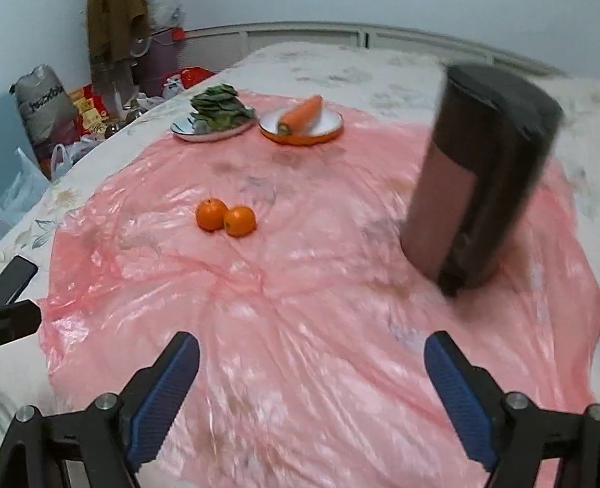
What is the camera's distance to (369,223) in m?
0.416

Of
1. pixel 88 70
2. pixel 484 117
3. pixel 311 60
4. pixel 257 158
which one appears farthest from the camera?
pixel 88 70

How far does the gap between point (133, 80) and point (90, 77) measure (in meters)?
0.344

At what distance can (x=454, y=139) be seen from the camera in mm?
260

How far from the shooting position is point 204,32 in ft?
6.148

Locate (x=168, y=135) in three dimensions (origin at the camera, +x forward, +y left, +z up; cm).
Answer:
(64.5, 29.6, 24.1)

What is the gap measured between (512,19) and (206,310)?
220.6 cm

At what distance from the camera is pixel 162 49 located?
1.788m

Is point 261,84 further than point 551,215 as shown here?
Yes

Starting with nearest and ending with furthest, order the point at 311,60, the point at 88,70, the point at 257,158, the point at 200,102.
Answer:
1. the point at 257,158
2. the point at 200,102
3. the point at 311,60
4. the point at 88,70

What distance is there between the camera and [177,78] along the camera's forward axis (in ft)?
5.945

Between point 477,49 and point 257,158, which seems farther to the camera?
point 477,49

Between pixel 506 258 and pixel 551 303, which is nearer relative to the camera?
pixel 551 303

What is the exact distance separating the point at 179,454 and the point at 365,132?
61.2cm

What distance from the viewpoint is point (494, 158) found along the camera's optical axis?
0.227 metres

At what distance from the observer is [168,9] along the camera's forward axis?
1.634 m

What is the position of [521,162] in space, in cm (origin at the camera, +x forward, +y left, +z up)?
(17.8, -15.3, 5.7)

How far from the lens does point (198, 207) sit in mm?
418

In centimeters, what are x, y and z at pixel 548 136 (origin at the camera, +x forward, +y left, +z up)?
(16.7, -17.5, 7.7)

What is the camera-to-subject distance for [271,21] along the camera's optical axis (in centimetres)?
174.3

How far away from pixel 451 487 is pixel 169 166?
0.588m

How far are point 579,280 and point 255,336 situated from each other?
37.7cm

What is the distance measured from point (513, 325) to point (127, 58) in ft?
7.069
